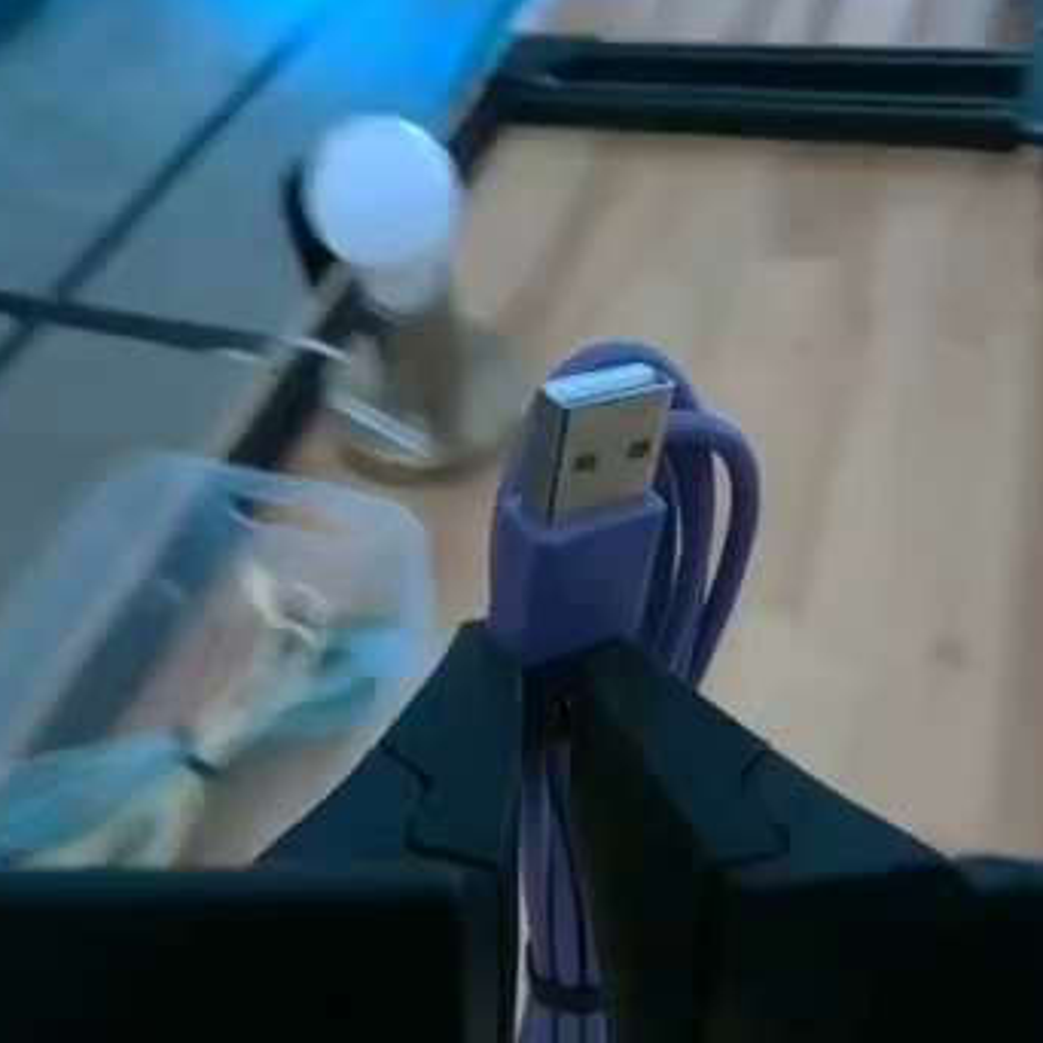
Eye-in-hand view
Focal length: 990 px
The gripper is over the white bulb and must go to the silver USB plug. Which way across the image should it move, left or right?
right
Which would hide a smaller part of the camera image when carried close to the lens, the silver USB plug or the white bulb?
the silver USB plug
Towing the silver USB plug and the white bulb away from the lens together, is the silver USB plug the trailing one?
yes
If this photo were mirrored left-to-right, would the white bulb then appear to the left of the silver USB plug?
no
First claim: the silver USB plug is closer to the camera than the white bulb. Second claim: the white bulb is closer to the camera than the silver USB plug. Which should be accepted, the first claim or the second claim?
the first claim
